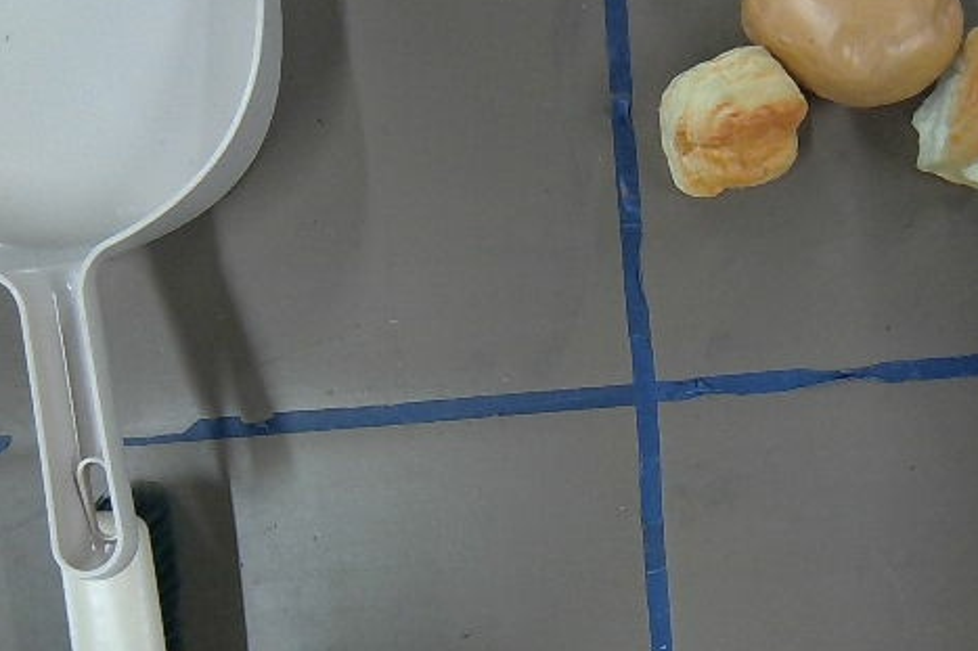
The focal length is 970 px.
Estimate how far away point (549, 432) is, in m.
0.456
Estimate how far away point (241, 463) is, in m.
0.462
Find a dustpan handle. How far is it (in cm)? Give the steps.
Location: (59, 302)
Endpoints: (47, 272), (102, 577)
Span in the image = √((102 - 47)² + (577 - 272)²) = 310 px
True span ≈ 12.6 cm
Depth = focal length · true span / span in the image = 970 · 12.6 / 310 = 39.4 cm
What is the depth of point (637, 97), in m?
0.437
